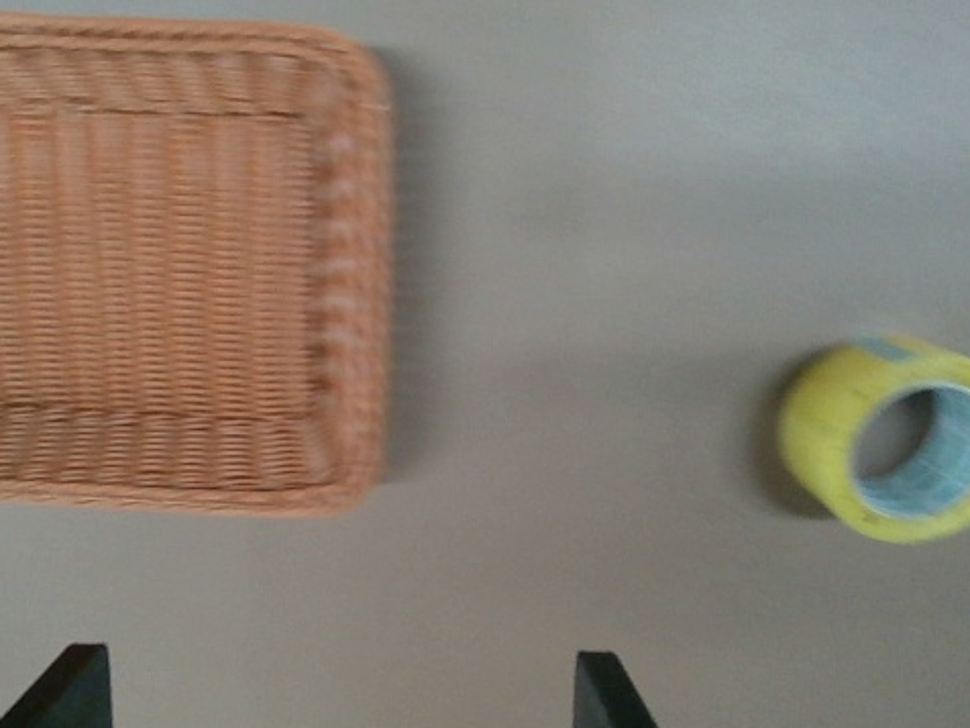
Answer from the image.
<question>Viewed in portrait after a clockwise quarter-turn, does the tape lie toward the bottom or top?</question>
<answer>bottom</answer>
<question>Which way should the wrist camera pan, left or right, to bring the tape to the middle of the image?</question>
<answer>right</answer>
